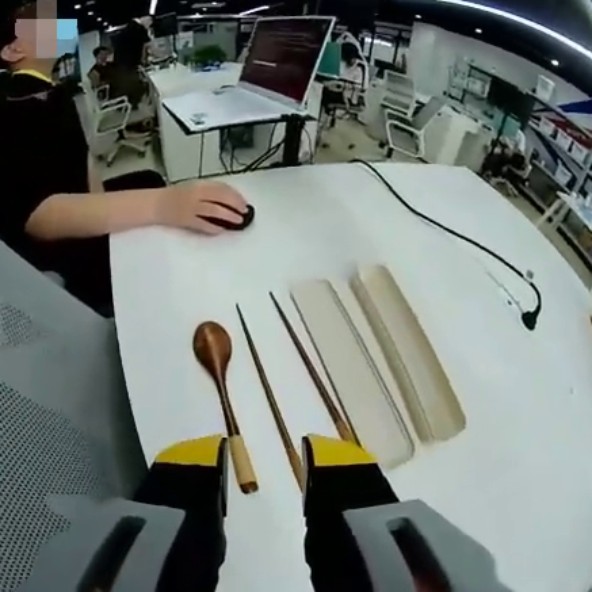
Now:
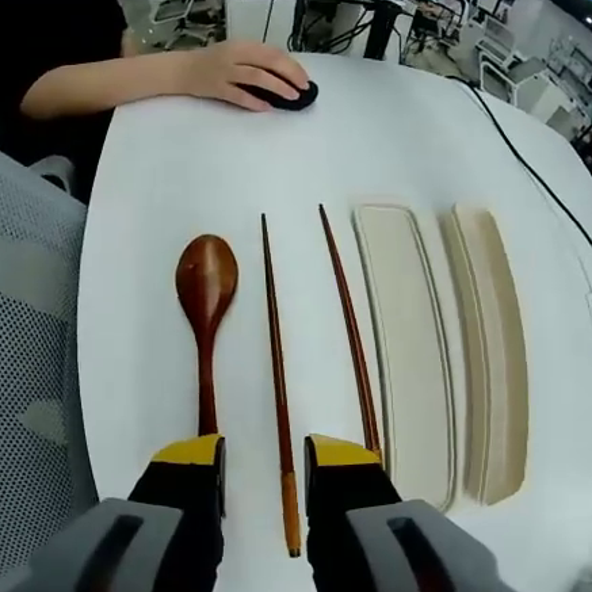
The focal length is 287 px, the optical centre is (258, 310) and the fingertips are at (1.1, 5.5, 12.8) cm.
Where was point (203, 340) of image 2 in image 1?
[219, 382]
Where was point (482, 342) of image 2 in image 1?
[397, 351]
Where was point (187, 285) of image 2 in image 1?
[202, 353]
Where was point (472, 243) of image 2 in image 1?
[373, 289]
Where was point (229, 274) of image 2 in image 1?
[225, 342]
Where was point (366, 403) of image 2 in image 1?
[331, 407]
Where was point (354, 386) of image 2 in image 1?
[320, 399]
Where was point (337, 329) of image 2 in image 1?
[298, 364]
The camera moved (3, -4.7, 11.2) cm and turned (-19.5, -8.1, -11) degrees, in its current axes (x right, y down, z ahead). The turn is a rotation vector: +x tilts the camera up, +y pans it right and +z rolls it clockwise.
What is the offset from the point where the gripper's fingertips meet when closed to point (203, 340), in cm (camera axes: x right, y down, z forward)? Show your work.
Match in image 1: (219, 382)
Lens distortion: small
Corrected for the turn = (219, 382) rotated by (19.5, 8.1, 11) degrees = (257, 278)
Shift in y = 278 - 340 = -62 px
Pixels from centre = 278 - 310 = -32 px
Depth = (focal length * move down - pixels from centre * move ahead) / shift = (287 * (-4.7) - (-32) * 11.2) / (-62) = (-1348.9 - (-358.4)) / (-62) = -990.5 / (-62) = 16.0 cm
Right of the camera = (x - centre x) * depth / focal length = (203 - 258) * 16.0 / 287 = -3.1 cm
Down from the camera = (y - centre y) * depth / focal length = (340 - 310) * 16.0 / 287 = 1.7 cm
From the fingertips = (right, down, depth) - fingertips = (-3.1, 1.7, 16.0) - (1.1, 5.5, 12.8) = (-4.2, -3.8, 3.2) cm
Would the fingertips close on that exact spot? no
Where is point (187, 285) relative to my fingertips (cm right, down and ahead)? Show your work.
Match in image 1: (202, 353)
Lens distortion: small
Corrected for the turn = (202, 353) rotated by (19.5, 8.1, 11) degrees = (245, 247)
Shift in x = 245 - 187 = 58 px
Pixels from centre = 245 - 258 = -13 px
Depth = (focal length * move right - pixels from centre * move ahead) / shift = (287 * 3 - (-13) * 11.2) / 58 = (861 - (-145.6)) / 58 = 1006.6 / 58 = 17.4 cm
Right of the camera = (x - centre x) * depth / focal length = (187 - 258) * 17.4 / 287 = -4.3 cm
Down from the camera = (y - centre y) * depth / focal length = (285 - 310) * 17.4 / 287 = -1.5 cm
From the fingertips = (right, down, depth) - fingertips = (-4.3, -1.5, 17.4) - (1.1, 5.5, 12.8) = (-5.4, -7.0, 4.6) cm
Would the fingertips close on that exact spot? no
